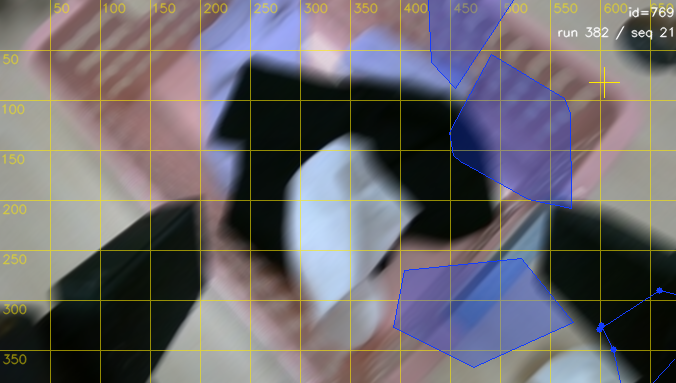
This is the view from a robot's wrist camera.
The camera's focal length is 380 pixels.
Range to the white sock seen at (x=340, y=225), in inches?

~8.6 in.

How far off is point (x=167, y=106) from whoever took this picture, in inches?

~11.9 in.

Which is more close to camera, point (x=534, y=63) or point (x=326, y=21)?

Point (x=534, y=63).

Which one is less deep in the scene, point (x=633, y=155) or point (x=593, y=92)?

Point (x=593, y=92).

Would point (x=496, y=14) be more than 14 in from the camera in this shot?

No.

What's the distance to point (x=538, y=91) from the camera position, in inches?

~8.8 in.

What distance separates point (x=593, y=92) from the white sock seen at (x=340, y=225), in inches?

~6.0 in.

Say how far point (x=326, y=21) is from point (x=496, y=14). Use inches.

~5.7 in.

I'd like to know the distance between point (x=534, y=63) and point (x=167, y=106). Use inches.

~10.4 in.

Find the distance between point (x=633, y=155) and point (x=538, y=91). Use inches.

~3.9 in.

